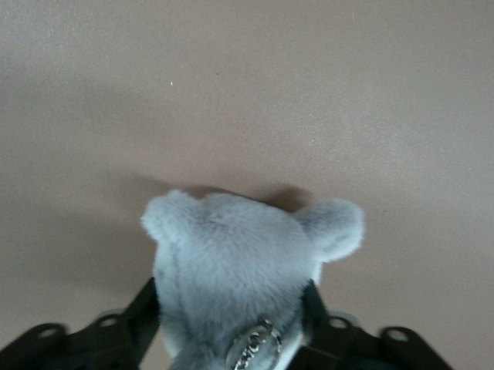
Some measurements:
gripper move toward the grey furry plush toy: right 1 cm, then up 3 cm, then back 3 cm
